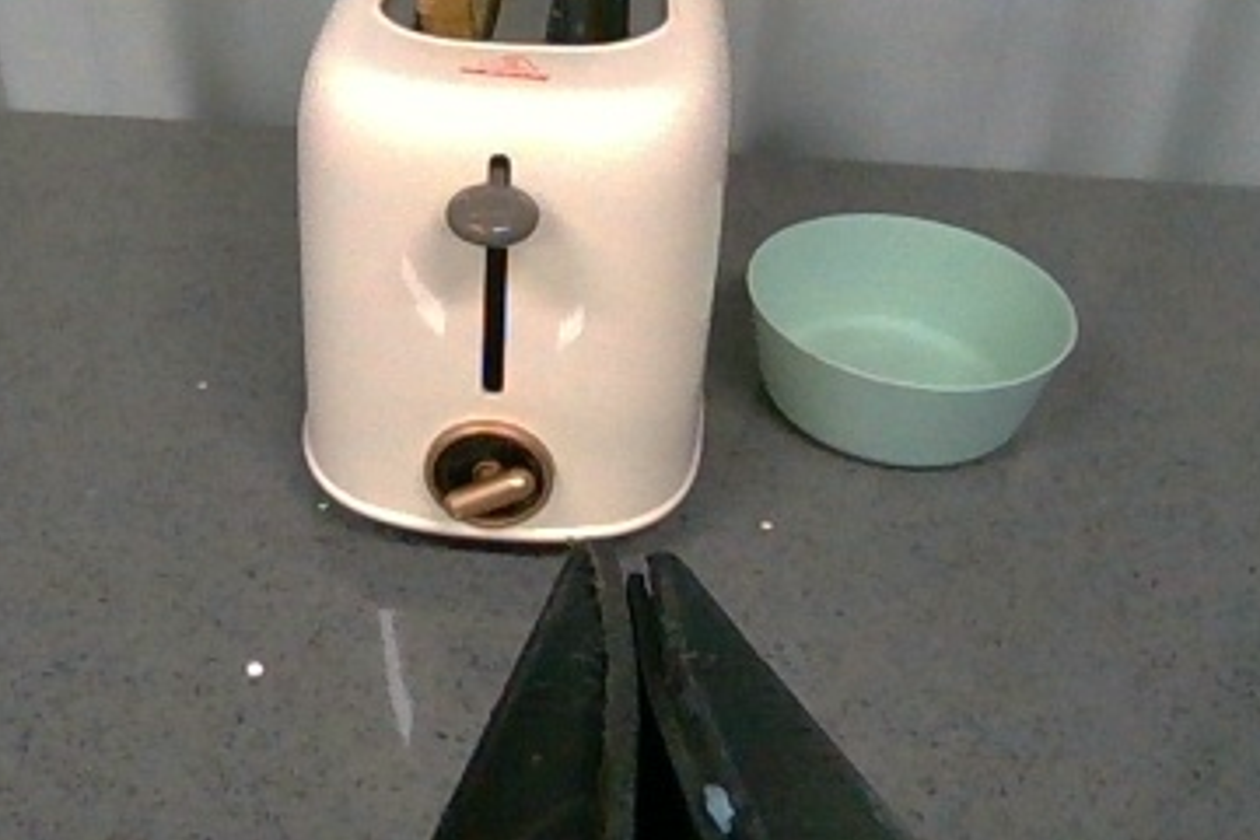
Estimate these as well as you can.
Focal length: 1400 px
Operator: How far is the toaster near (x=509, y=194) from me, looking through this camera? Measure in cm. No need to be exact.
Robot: 36
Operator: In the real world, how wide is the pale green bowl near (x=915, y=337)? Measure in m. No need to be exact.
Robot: 0.11
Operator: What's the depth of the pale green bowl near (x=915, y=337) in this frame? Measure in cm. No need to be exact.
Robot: 57
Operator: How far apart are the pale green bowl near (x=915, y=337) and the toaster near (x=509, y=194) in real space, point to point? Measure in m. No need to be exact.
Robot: 0.27
